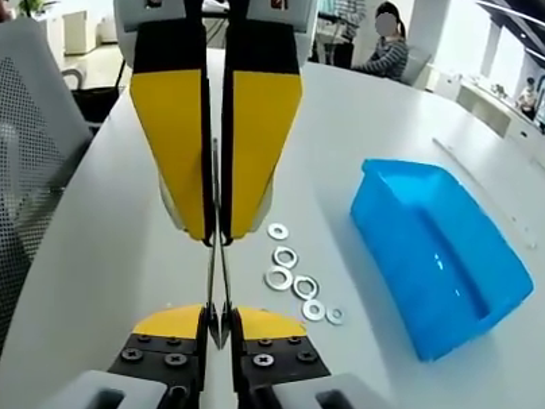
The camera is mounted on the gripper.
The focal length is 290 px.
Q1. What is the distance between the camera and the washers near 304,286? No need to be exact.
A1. approx. 19 cm

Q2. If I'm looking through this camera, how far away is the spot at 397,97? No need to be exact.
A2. approx. 69 cm

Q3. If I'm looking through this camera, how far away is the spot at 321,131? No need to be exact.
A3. approx. 39 cm

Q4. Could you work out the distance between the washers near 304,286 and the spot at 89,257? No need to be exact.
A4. approx. 15 cm

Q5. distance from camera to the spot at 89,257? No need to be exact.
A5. approx. 16 cm

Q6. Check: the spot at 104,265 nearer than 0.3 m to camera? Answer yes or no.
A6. yes

